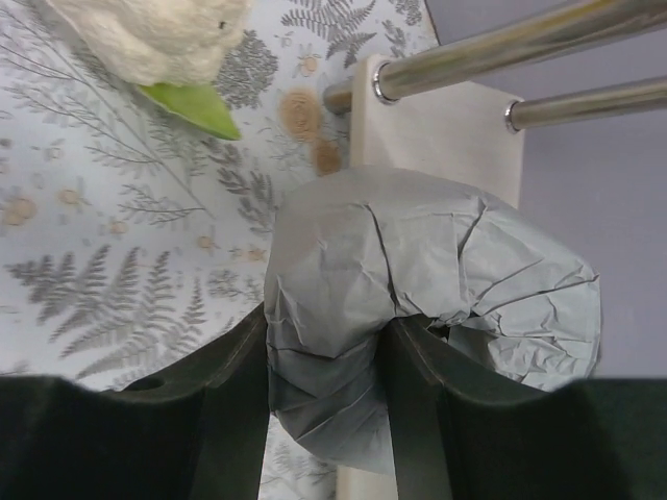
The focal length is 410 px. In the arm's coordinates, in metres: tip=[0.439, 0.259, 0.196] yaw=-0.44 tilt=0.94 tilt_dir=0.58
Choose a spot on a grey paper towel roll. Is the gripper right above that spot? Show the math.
Grey paper towel roll: pixel (417, 292)
Going straight down, the gripper lands at: (189, 258)
Error right in the image: about 0.008 m
Error up in the image: about 0.011 m (as if seen from straight overhead; perspective puts the point's pixel below the landing spot)
Image right, in the arm's axes = (cos(yaw), sin(yaw)) = (cos(-0.44), sin(-0.44)) = (0.905, -0.426)
Image up, in the arm's axes = (-sin(yaw), cos(yaw)) = (0.426, 0.905)
Move = error right * image right + error up * image up = 0.008 * (0.905, -0.426) + 0.011 * (0.426, 0.905) = (0.012, 0.007) m
Target = tip + move = (0.439, 0.259) + (0.012, 0.007) = (0.451, 0.266) m
Length of the move = sqrt(0.012^2 + 0.007^2) = 0.014 m
Lined up (within 0.02 m)? 0.014 < 0.02, so yes
